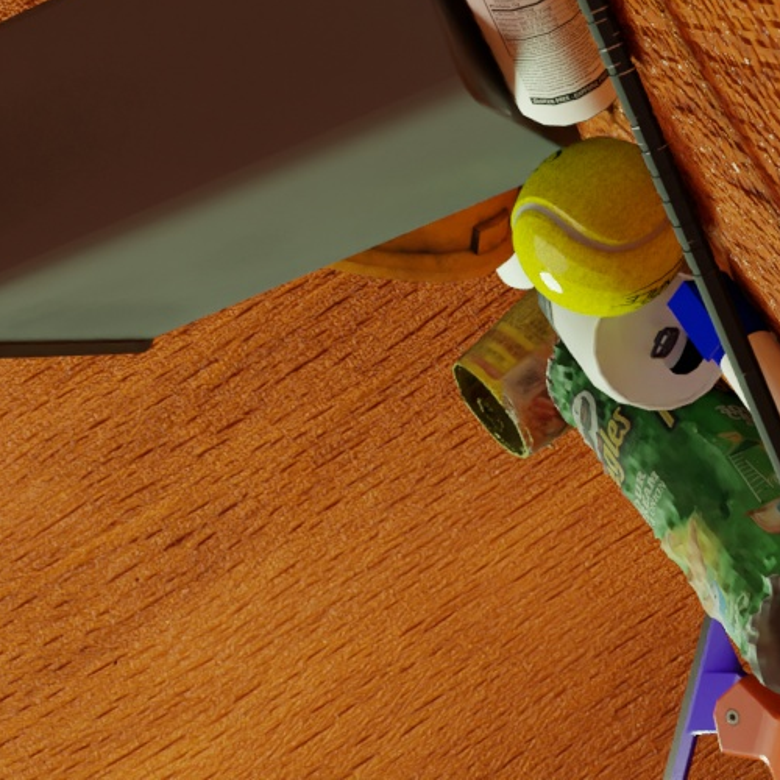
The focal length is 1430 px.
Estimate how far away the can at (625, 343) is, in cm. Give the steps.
Edges: (542, 297), (721, 377)
Physical span ≈ 8.3 cm
Span in pixels = sqrt((721 - 542)^2 + (377 - 297)^2) = 196 px
Distance = focal length * physical span / span in pixels = 1430 * 8.3 / 196 = 60.6 cm
